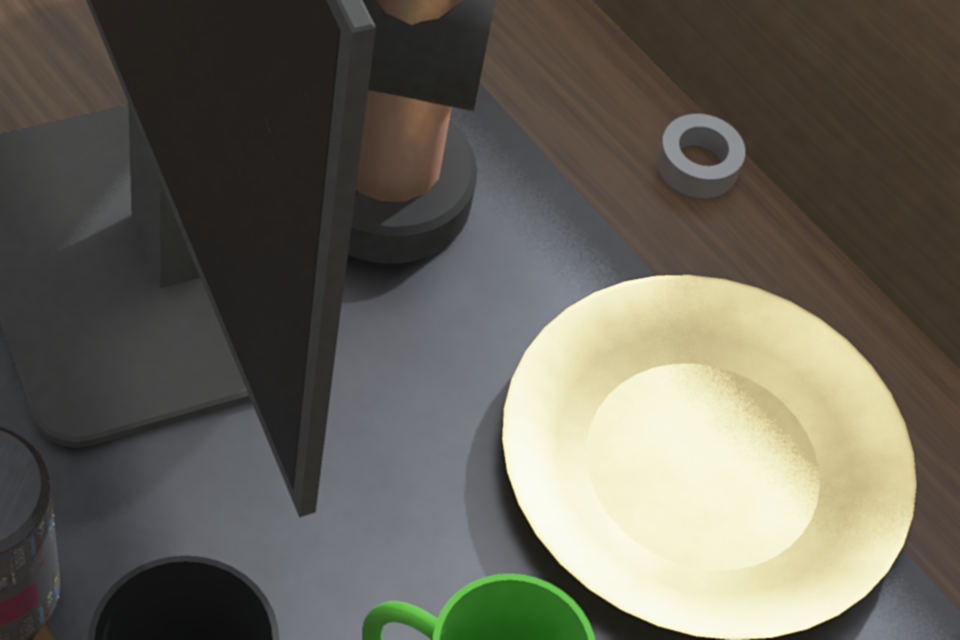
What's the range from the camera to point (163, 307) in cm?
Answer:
111.2
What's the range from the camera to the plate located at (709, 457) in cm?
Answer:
110.9
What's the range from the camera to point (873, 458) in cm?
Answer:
111.0
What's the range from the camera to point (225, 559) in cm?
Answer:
103.9
